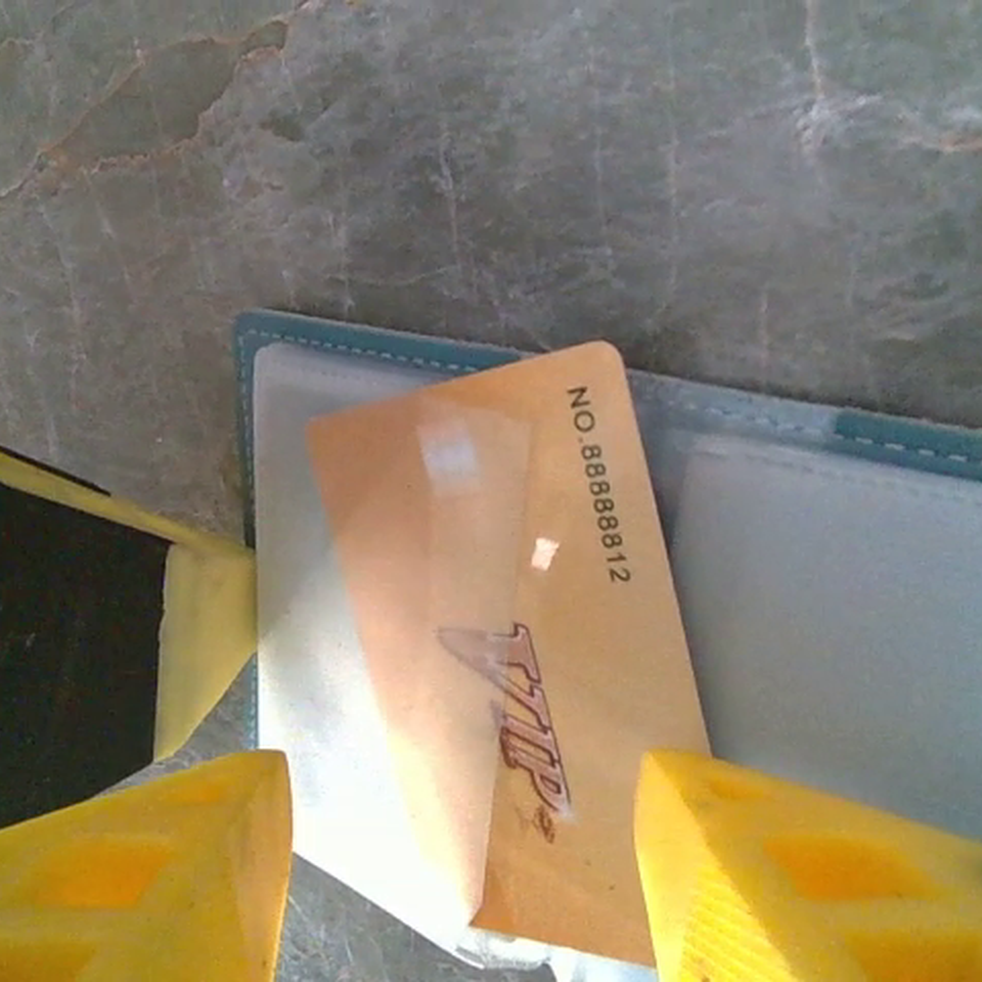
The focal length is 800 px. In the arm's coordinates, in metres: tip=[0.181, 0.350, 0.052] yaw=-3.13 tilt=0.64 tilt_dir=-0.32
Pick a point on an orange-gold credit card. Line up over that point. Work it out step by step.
Orange-gold credit card: pixel (489, 506)
Going straight down, the gripper lands at: (552, 708)
Error right in the image ~ -0.010 m
Error up in the image ~ 0.027 m
Image right, in the arm's axes = (cos(yaw), sin(yaw)) = (cos(-3.13), sin(-3.13)) = (-1.000, -0.012)
Image up, in the arm's axes = (-sin(yaw), cos(yaw)) = (0.012, -1.000)
Move = error right * image right + error up * image up = -0.010 * (-1.000, -0.012) + 0.027 * (0.012, -1.000) = (0.010, -0.027) m
Target = tip + move = (0.181, 0.350) + (0.010, -0.027) = (0.191, 0.323) m
Distance to move = sqrt(0.010**2 + (-0.027)**2) = 0.029 m
Lined up before moving (within 0.02 m)? 0.029 >= 0.02, so no
